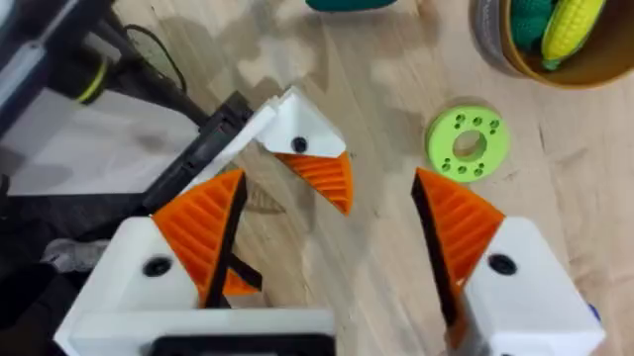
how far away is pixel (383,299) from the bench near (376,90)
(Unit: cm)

It's about 27.7 cm.

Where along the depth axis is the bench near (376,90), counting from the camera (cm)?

I'd estimate 39.6 cm.

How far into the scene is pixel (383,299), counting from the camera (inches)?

The camera is 19.1 in from pixel (383,299).

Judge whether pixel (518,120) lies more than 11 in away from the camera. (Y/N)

Y

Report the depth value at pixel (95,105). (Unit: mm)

Somewhere near 160 mm.

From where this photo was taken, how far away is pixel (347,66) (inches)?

I'd say 15.3 in.

